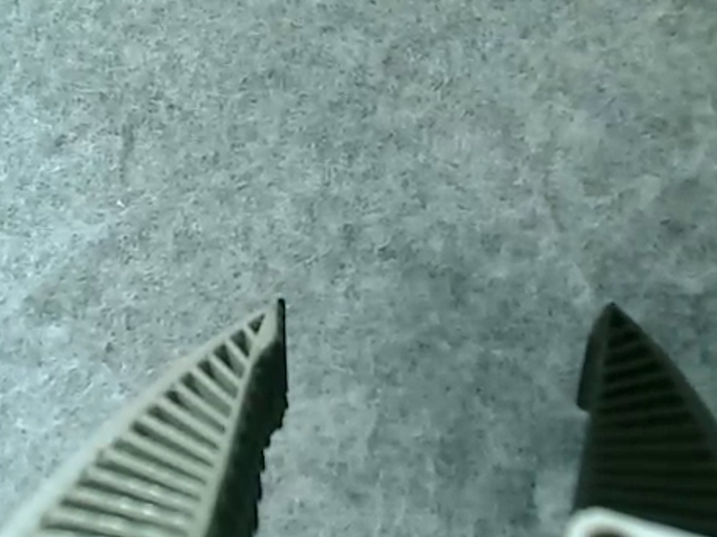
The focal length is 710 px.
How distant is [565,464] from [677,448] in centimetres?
7.0

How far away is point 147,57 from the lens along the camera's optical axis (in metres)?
0.198

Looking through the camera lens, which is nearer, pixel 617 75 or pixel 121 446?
pixel 121 446

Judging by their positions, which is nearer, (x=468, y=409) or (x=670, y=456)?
(x=670, y=456)

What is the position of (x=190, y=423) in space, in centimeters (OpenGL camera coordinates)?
(-2.2, -2.0, -9.4)

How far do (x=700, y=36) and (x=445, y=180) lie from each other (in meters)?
0.072

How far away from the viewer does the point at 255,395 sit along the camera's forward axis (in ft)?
0.337

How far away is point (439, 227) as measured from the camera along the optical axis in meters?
0.177

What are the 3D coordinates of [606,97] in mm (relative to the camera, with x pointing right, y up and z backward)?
(62, 43, -175)

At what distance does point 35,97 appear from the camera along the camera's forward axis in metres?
0.201

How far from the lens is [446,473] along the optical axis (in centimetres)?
16.8

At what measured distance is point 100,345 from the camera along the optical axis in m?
0.186

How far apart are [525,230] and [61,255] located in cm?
12.3

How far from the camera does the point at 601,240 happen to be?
0.171 meters

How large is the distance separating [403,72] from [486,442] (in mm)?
96

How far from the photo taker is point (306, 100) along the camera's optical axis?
0.189m

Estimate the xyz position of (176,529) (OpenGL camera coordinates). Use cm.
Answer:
(-2.0, -2.8, -7.8)

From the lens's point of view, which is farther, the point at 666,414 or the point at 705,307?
the point at 705,307

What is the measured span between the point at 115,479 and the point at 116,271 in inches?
4.43

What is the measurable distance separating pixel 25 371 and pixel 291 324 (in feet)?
0.236

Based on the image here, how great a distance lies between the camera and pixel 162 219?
18.9 centimetres
